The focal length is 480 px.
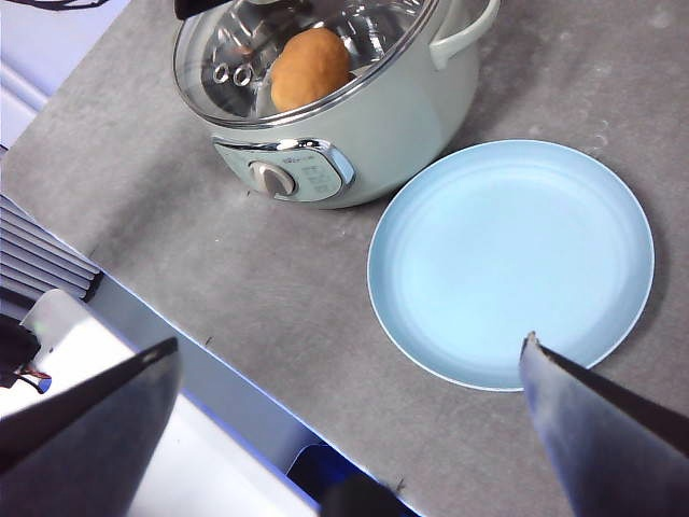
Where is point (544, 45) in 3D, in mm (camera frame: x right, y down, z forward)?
(176, -195, 451)

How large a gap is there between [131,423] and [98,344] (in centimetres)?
45.8

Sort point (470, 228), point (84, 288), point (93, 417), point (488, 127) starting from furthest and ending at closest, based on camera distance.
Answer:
1. point (84, 288)
2. point (488, 127)
3. point (470, 228)
4. point (93, 417)

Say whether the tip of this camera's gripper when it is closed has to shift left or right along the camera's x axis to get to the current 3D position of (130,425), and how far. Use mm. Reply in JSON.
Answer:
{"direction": "left", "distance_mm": 47}

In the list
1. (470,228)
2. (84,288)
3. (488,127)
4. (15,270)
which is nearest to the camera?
(470,228)

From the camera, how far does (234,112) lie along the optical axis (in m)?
0.415

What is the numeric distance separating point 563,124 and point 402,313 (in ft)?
0.690

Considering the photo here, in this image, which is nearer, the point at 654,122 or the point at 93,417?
the point at 93,417

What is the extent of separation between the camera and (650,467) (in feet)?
0.279

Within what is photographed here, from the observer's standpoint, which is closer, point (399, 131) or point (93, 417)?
point (93, 417)

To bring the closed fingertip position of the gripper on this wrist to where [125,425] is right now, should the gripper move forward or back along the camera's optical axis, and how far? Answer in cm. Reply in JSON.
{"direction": "back", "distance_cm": 3.2}

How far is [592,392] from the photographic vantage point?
10.1cm

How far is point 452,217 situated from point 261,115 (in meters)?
0.206

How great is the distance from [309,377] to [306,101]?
227 mm

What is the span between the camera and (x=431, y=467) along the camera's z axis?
1.105 feet

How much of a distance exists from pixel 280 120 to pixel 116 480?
28.0cm

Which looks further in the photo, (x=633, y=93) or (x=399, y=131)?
(x=633, y=93)

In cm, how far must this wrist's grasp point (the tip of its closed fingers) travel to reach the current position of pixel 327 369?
27.1

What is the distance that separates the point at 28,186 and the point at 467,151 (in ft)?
2.017

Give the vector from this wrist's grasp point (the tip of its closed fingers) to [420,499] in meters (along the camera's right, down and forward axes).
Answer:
(0.046, 0.139, 0.197)

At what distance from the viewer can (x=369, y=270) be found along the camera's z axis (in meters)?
0.391

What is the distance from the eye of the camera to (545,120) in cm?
41.7

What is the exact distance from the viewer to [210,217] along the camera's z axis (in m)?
0.520

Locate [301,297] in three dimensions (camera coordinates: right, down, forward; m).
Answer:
(-0.046, 0.037, 0.434)

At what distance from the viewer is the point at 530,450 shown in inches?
12.55

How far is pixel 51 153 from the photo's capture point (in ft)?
2.284

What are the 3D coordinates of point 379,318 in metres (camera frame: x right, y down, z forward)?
(0.020, 0.047, 0.371)
